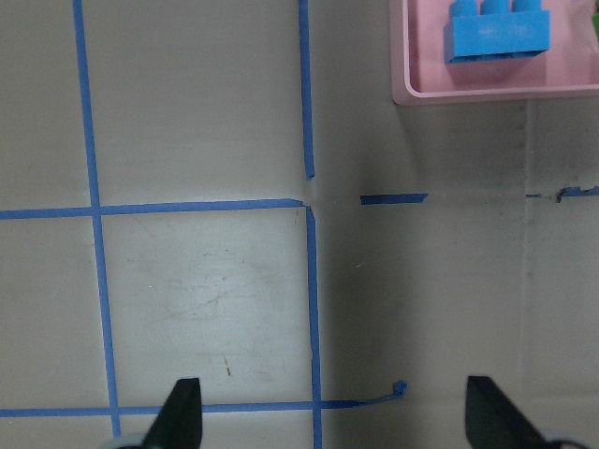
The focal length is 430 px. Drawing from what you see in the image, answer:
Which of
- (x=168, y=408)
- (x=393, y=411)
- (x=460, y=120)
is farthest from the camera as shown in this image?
(x=393, y=411)

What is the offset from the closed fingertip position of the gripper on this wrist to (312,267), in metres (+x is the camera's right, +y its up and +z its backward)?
(-0.001, 0.011, -0.331)

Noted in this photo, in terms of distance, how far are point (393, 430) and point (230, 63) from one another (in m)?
0.459

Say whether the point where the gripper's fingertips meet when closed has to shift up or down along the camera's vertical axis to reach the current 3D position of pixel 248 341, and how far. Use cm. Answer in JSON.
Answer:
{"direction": "down", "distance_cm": 7.7}

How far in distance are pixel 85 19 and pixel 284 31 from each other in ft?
0.696

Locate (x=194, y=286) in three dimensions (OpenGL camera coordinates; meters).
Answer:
(-0.123, -0.069, -0.496)

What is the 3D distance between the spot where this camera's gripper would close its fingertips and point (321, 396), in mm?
378

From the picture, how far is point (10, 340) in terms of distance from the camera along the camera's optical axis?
1.657 ft

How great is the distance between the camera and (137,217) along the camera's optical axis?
19.16 inches

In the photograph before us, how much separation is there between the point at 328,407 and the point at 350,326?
10.1 cm

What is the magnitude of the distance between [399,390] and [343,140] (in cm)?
29.6

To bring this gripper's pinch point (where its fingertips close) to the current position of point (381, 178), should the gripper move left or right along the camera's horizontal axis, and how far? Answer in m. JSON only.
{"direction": "right", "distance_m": 0.075}

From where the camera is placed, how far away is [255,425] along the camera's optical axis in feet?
1.690

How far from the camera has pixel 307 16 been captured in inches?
18.10

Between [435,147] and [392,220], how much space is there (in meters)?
0.092

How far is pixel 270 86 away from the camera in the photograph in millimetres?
469

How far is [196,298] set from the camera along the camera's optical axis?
497mm

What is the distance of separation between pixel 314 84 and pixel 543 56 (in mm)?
246

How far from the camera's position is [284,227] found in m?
0.487

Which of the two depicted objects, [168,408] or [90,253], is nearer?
[168,408]

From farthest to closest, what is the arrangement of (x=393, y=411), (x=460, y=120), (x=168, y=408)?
(x=393, y=411) > (x=460, y=120) > (x=168, y=408)

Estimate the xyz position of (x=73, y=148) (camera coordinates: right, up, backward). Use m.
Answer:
(-0.252, 0.086, -0.478)

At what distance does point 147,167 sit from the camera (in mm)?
480

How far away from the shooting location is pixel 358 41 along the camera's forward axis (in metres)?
0.463

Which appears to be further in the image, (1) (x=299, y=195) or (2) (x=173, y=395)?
(1) (x=299, y=195)

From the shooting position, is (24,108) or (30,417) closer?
(24,108)

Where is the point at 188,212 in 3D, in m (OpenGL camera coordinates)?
(-0.127, 0.015, -0.486)
